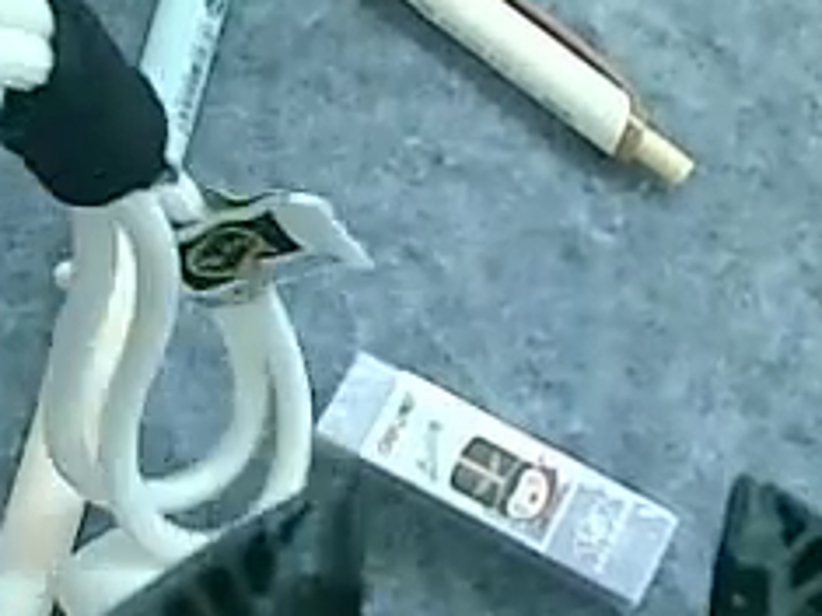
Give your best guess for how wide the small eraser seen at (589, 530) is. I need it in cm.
1.7 cm
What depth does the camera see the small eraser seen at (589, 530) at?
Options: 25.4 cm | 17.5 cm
25.4 cm
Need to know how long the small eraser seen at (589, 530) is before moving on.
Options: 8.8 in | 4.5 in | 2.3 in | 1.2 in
2.3 in
